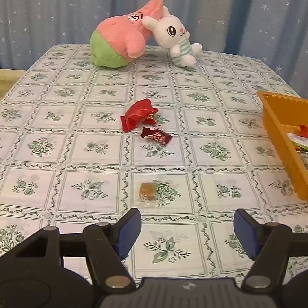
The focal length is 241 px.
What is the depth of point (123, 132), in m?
0.413
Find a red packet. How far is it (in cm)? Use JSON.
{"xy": [138, 113], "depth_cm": 40.8}
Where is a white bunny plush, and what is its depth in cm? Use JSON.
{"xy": [174, 37], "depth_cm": 58.8}
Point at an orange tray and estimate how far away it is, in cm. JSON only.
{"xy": [272, 112], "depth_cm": 42.7}
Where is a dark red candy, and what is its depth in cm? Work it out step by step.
Position in the image: (156, 136)
Edge pixels: (142, 130), (169, 140)
Size in the image = √((169 − 142)² + (140 − 130)²) = 29 px
True size ≈ 5.1 cm
Depth = focal length × true size / size in the image = 241 × 5.1 / 29 = 42.4 cm
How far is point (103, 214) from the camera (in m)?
0.287
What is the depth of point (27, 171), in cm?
30.6
